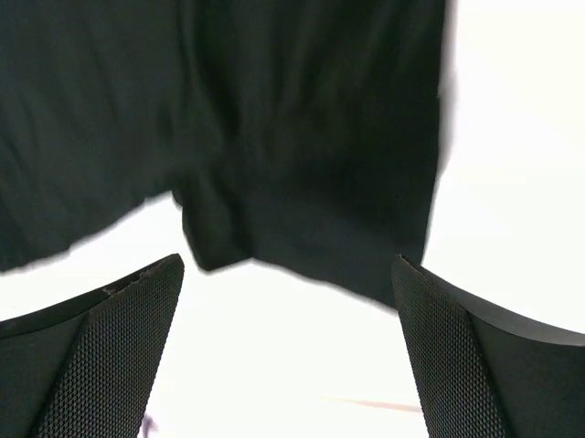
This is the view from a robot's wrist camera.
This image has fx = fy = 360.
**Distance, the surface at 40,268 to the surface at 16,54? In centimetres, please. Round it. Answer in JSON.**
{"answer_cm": 26}

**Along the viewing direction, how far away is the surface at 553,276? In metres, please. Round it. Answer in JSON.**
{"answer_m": 0.18}

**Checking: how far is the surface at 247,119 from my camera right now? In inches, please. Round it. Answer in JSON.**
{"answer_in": 8}

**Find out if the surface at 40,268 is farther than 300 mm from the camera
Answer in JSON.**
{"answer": true}

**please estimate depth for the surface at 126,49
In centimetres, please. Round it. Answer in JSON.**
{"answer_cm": 21}

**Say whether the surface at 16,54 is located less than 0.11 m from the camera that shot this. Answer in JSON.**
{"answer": false}

